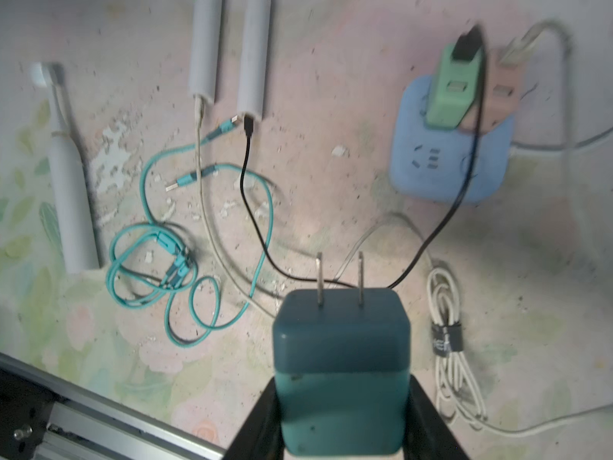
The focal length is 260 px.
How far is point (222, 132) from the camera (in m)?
0.27
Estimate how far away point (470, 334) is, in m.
0.24
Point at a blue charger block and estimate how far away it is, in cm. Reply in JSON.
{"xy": [340, 344], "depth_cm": 7.3}
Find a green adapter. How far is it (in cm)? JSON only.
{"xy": [452, 91], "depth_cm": 18.1}
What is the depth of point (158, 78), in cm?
28.1
